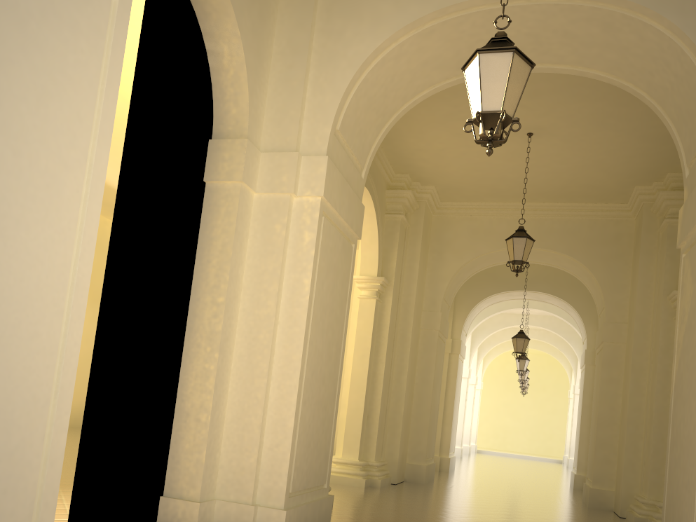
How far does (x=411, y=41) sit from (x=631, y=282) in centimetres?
884

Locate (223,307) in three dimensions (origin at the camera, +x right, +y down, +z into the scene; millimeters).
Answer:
(-1208, 450, 5984)

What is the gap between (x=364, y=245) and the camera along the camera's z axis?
12.8 m

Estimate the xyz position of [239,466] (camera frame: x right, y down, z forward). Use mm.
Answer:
(-1075, 2009, 5820)

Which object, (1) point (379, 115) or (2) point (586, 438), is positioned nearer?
(1) point (379, 115)

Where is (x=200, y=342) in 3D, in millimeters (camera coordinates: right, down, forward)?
(-1448, 791, 5960)

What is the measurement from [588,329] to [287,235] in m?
13.7

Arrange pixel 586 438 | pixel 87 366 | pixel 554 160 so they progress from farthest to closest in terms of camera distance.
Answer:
1. pixel 87 366
2. pixel 586 438
3. pixel 554 160

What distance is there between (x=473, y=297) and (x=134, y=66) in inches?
459

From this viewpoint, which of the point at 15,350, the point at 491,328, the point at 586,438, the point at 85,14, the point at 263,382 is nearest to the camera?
the point at 15,350

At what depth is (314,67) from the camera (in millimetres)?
6859

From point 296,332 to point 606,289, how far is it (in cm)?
961

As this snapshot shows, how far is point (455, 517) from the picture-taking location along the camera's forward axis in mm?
9026

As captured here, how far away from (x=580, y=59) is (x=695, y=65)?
148 centimetres

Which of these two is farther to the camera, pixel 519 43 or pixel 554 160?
pixel 554 160

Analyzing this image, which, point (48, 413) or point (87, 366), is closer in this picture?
point (48, 413)

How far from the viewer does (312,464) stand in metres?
6.42

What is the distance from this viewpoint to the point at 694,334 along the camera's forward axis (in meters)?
5.60

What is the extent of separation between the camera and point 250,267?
6352 millimetres

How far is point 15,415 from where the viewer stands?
270 centimetres

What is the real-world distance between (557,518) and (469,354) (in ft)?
55.8

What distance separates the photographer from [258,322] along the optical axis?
6.17 meters

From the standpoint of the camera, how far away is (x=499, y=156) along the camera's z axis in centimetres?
1219
